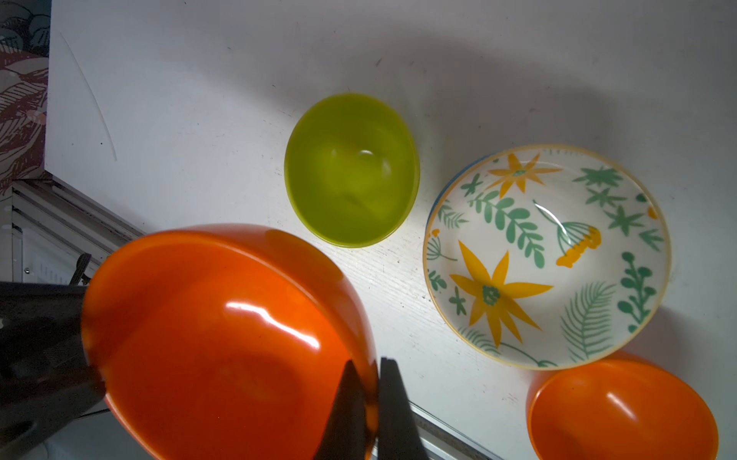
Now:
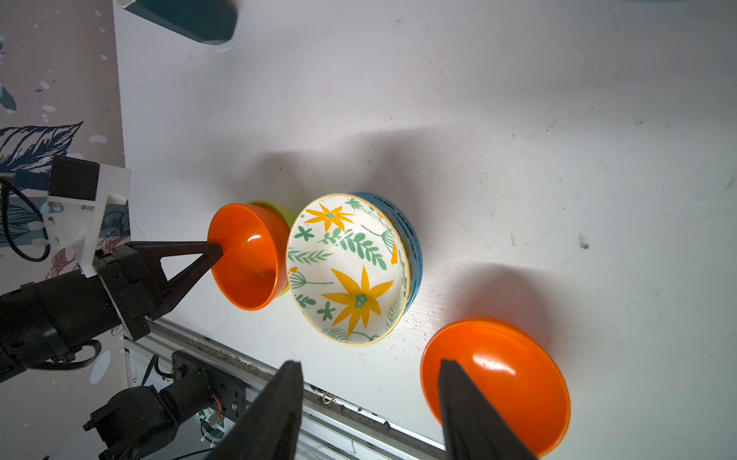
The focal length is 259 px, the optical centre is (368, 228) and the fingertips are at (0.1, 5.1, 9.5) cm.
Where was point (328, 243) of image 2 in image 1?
[472, 206]
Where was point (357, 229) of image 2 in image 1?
[522, 202]
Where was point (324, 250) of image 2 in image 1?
[463, 215]
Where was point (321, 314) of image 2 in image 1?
[453, 304]
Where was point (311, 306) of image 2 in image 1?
[443, 290]
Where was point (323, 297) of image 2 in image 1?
[451, 279]
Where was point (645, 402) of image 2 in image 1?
out of view
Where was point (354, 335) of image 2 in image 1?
[505, 349]
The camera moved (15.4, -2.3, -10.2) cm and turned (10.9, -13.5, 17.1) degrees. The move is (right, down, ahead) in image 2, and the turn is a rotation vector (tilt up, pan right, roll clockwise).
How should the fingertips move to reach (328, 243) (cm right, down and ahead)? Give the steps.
Match in image 1: (472, 206)
Lens distortion: small
Corrected for the turn = (472, 206) rotated by (-10.9, 13.5, -17.1) degrees = (544, 212)
Disparity in x = 544 - 328 = 216 px
Pixels from centre = 544 - 368 = 176 px
Depth = (focal length * move right - pixels from centre * move ahead) / disparity = (259 * 15.4 - 176 * (-10.2)) / 216 = (3988.6 - (-1795.2)) / 216 = 5783.8 / 216 = 26.8 cm
Right of the camera = (x - centre x) * depth / focal length = (328 - 368) * 26.8 / 259 = -4.1 cm
Down from the camera = (y - centre y) * depth / focal length = (243 - 228) * 26.8 / 259 = 1.6 cm
Offset = (right, down, depth) - fingertips = (-4.1, 1.6, 26.8) - (0.1, 5.1, 9.5) = (-4.2, -3.5, 17.3) cm
Would the fingertips close on that exact spot? no
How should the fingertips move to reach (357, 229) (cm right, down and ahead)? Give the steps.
Match in image 1: (522, 202)
Lens distortion: small
Corrected for the turn = (522, 202) rotated by (-10.9, 13.5, -17.1) degrees = (604, 189)
Disparity in x = 604 - 357 = 247 px
Pixels from centre = 604 - 368 = 236 px
Depth = (focal length * move right - pixels from centre * move ahead) / disparity = (259 * 15.4 - 236 * (-10.2)) / 247 = (3988.6 - (-2407.2)) / 247 = 6395.8 / 247 = 25.9 cm
Right of the camera = (x - centre x) * depth / focal length = (357 - 368) * 25.9 / 259 = -1.1 cm
Down from the camera = (y - centre y) * depth / focal length = (229 - 228) * 25.9 / 259 = 0.1 cm
Offset = (right, down, depth) - fingertips = (-1.1, 0.1, 25.9) - (0.1, 5.1, 9.5) = (-1.2, -5.0, 16.4) cm
Would the fingertips close on that exact spot? no
